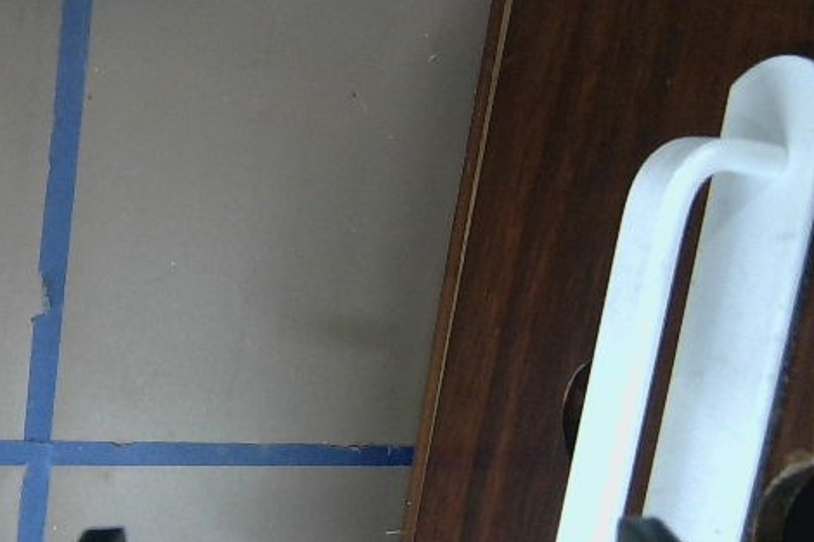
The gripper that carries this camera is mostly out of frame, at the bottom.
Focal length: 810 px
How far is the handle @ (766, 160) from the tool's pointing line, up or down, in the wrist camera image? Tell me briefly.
Just 75 millimetres up.

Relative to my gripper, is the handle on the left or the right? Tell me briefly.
I'd say right.

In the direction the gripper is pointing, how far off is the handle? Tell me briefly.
That'd be 28 millimetres.

